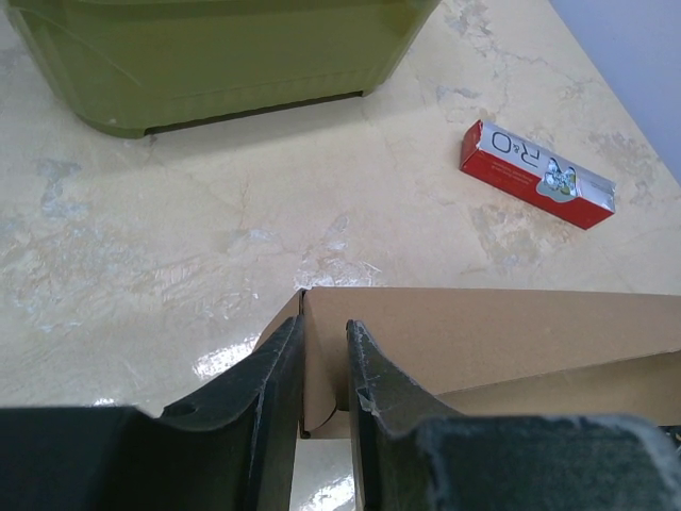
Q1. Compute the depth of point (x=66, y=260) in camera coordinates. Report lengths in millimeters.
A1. Approx. 316 millimeters.

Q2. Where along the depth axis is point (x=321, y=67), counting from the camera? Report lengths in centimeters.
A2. Approx. 37.5 centimeters.

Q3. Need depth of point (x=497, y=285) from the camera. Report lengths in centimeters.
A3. Approx. 43.9 centimeters.

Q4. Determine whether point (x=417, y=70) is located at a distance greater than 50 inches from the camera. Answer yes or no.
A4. No.

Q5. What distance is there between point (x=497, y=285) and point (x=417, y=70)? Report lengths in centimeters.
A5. Approx. 28.5 centimeters.

